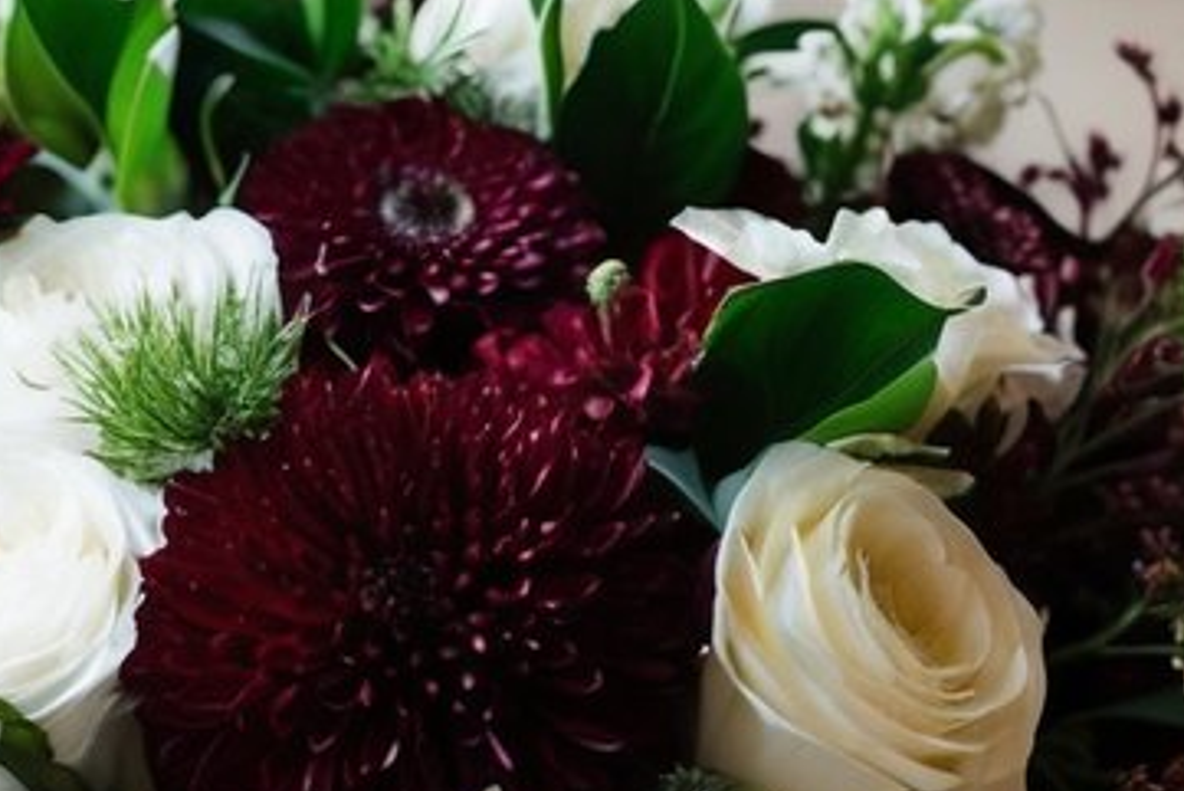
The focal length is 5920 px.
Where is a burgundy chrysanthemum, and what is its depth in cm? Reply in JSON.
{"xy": [418, 618], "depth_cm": 96.3}
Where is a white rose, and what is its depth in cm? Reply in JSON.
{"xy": [867, 654], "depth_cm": 96.2}
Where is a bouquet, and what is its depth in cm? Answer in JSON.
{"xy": [283, 749], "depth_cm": 97.2}
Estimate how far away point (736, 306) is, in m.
0.984
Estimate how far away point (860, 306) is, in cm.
98.5
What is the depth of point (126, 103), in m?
1.037
